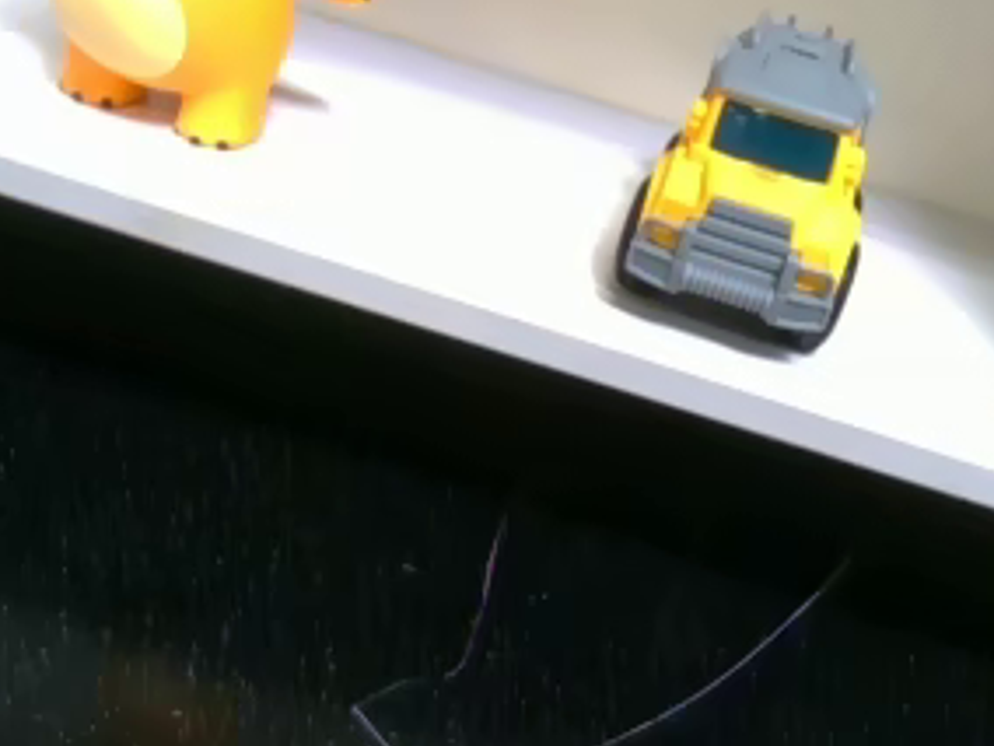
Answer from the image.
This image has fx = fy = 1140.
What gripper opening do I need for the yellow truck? 54 mm
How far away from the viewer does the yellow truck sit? 293 mm
